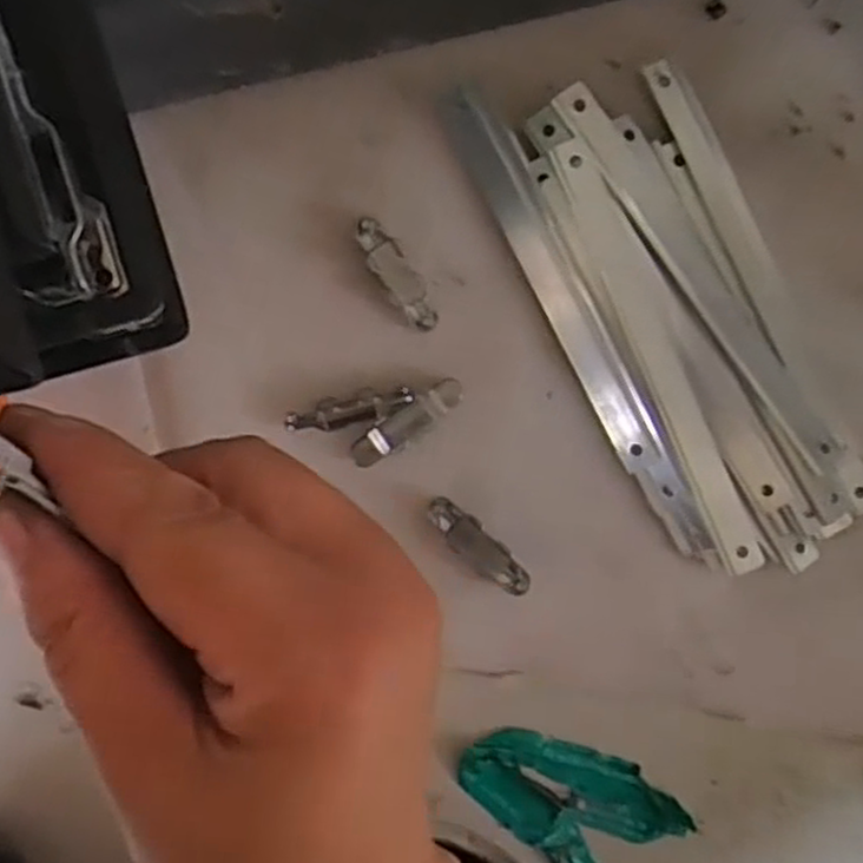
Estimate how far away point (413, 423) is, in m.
0.42
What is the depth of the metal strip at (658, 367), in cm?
42.7
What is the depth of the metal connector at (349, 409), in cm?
41.8
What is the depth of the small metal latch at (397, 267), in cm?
42.4
